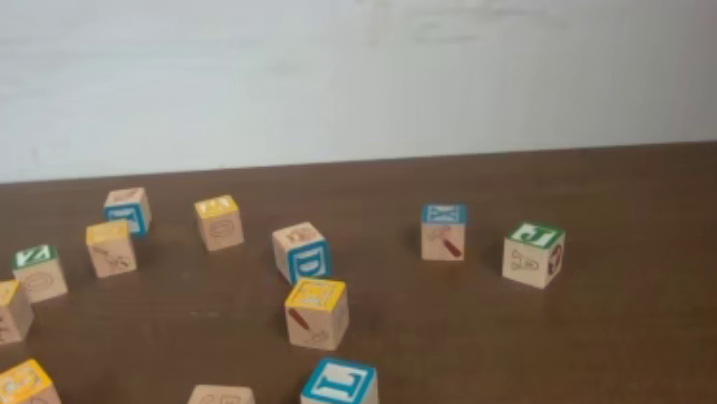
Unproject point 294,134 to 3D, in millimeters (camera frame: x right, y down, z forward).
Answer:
(-65, -67, 627)

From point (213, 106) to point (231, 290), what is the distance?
0.782 ft

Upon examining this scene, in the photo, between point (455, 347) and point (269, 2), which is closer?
point (455, 347)

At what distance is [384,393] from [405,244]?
6.39 inches

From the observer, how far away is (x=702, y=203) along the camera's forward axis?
516 mm

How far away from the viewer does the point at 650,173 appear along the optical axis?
569 millimetres

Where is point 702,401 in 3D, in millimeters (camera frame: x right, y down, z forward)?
(176, 103, 324)

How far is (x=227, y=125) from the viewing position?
0.621 m

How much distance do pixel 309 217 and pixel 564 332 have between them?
235 millimetres

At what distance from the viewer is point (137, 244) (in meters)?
0.508

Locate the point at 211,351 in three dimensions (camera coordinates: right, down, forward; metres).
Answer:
(-0.092, 0.094, 0.380)

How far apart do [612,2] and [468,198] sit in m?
0.217

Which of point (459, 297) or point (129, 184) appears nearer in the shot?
point (459, 297)

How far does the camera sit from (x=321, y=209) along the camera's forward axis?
54.6 cm

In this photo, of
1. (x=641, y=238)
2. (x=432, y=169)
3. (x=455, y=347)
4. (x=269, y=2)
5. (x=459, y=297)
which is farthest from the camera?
(x=432, y=169)

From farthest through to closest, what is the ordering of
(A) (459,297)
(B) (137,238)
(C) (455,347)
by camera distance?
(B) (137,238) → (A) (459,297) → (C) (455,347)

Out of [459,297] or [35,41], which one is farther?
[35,41]

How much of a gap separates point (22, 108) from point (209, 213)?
0.904ft

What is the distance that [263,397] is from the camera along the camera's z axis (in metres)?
0.342

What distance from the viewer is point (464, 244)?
1.566 ft

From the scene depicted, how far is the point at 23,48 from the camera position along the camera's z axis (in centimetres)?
58.3

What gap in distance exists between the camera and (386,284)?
43.5 centimetres

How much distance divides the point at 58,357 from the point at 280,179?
284 mm
